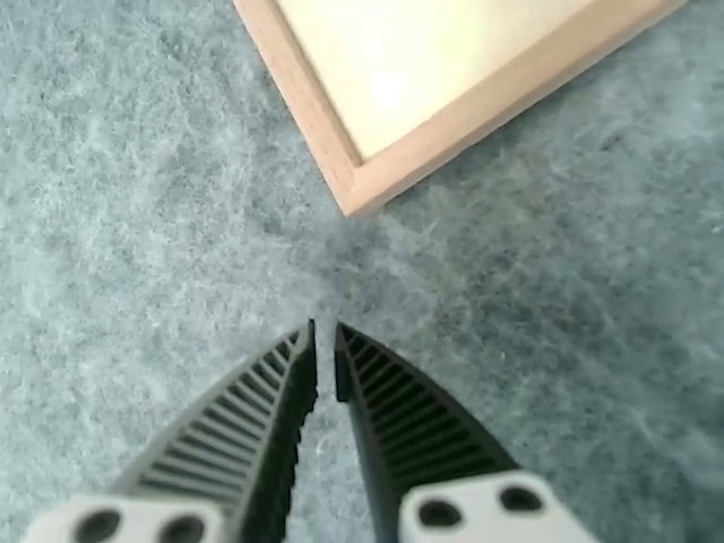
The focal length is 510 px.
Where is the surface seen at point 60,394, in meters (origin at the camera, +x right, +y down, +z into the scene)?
(-0.115, 0.043, 0.196)

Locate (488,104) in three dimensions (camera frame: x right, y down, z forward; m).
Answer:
(0.031, -0.044, 0.127)

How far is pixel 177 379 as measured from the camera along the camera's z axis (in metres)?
0.173

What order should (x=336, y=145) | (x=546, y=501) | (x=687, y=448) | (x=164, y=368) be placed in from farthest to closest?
(x=164, y=368), (x=336, y=145), (x=687, y=448), (x=546, y=501)

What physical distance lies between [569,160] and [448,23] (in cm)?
4.9

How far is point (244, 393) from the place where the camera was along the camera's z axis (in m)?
0.101

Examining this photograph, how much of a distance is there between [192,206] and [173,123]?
1.22 inches

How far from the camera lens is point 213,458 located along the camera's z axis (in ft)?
0.278

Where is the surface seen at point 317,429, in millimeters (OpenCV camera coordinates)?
(-13, 43, 149)

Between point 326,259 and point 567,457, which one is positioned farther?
point 326,259

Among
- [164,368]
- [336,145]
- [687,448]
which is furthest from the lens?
[164,368]

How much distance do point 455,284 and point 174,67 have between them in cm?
12.6

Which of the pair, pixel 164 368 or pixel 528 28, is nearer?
pixel 528 28

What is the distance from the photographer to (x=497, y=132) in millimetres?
133

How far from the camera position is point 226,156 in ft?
0.553

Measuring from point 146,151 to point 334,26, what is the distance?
0.081m

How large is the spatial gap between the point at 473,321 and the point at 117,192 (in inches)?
5.43

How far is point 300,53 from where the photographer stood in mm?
150

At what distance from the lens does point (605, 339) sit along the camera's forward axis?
120 mm

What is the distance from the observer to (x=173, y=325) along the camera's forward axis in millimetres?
175

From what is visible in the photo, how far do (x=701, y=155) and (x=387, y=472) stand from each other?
9.8cm

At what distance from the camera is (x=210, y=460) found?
0.276 feet

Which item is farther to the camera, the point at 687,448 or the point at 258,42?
the point at 258,42
